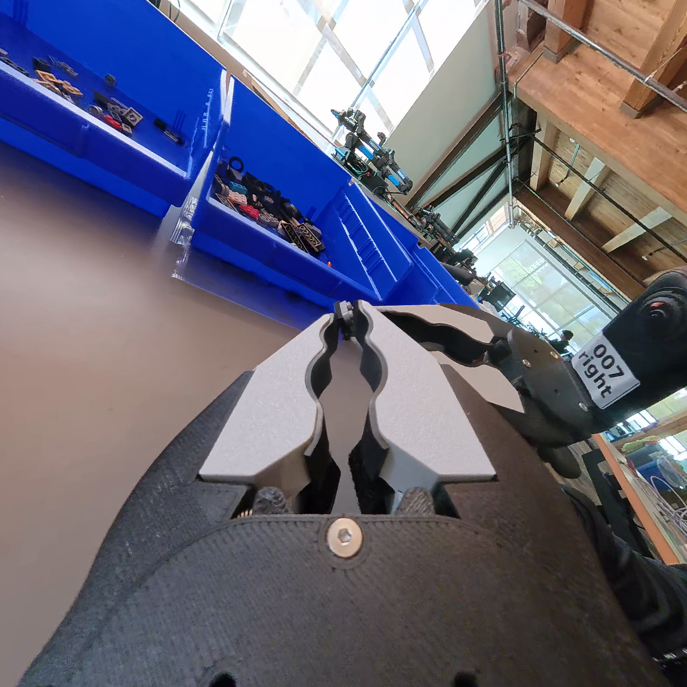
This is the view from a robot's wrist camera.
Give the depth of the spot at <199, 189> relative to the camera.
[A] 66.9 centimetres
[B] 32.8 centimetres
B
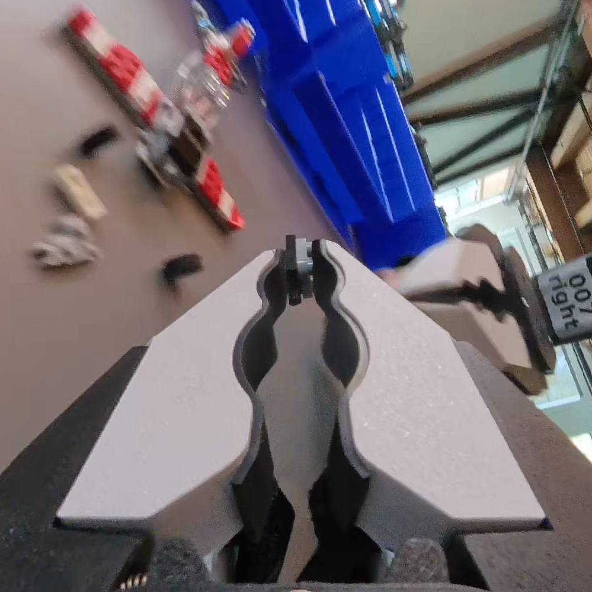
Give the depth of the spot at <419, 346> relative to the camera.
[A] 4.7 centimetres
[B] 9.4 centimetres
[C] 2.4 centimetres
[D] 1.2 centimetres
B
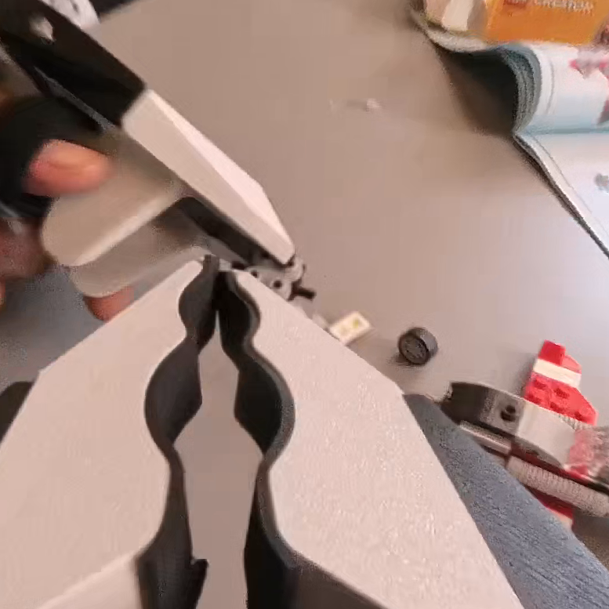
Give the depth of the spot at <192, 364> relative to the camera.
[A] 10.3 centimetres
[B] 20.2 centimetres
A
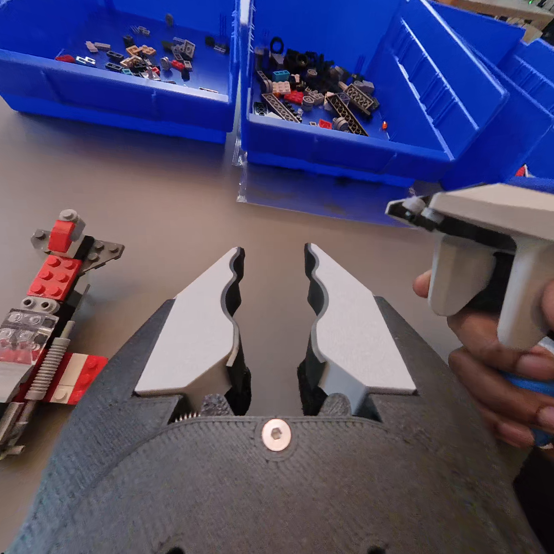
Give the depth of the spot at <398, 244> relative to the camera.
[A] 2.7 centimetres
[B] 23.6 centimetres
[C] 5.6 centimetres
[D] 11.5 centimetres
B
